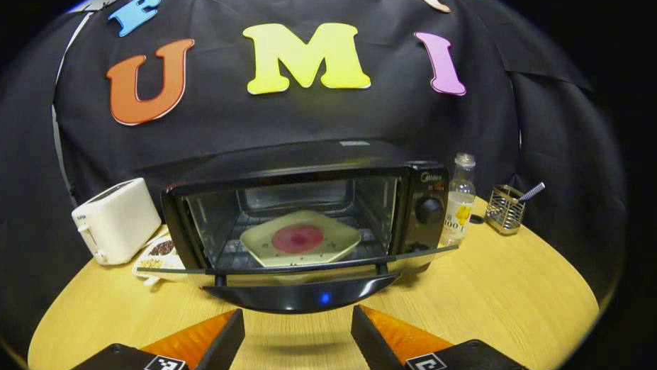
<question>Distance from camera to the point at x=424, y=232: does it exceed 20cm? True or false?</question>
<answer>True.</answer>
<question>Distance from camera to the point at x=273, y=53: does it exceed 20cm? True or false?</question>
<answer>True.</answer>
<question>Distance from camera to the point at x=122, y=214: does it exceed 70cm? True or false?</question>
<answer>False.</answer>
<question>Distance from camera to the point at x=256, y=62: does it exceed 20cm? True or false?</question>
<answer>True.</answer>
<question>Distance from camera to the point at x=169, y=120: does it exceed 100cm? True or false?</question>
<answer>False.</answer>
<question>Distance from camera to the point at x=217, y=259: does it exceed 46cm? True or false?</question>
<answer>False.</answer>
